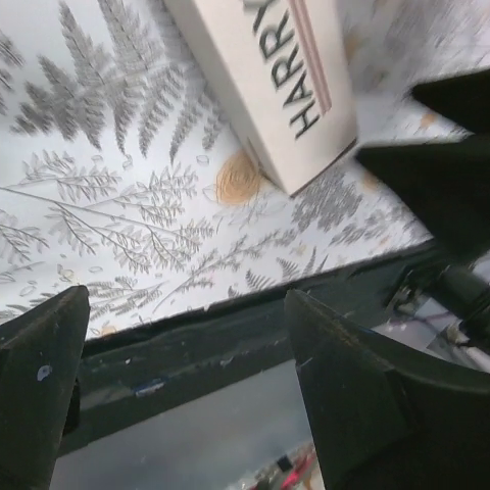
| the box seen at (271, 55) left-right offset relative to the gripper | Right by 3.5 centimetres |
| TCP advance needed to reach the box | 8.8 centimetres |
